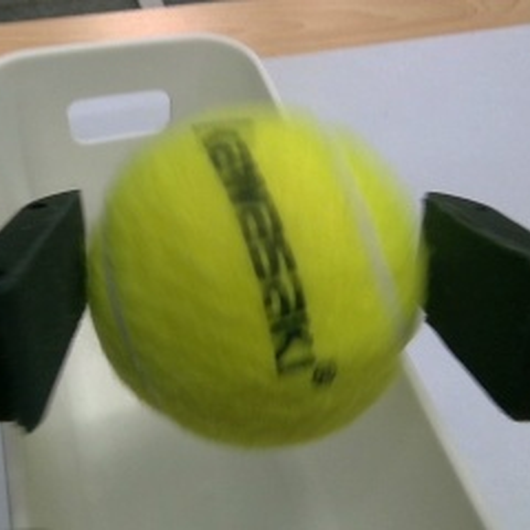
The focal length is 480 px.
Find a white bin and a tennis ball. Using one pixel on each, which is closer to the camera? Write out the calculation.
White bin: pixel (111, 471), depth ≈ 19.0 cm
Tennis ball: pixel (257, 268), depth ≈ 6.1 cm
Depths: 6.1 < 19.0
Closer: tennis ball
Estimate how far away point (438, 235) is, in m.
0.09
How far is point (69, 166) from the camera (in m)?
0.20
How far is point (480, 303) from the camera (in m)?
0.08
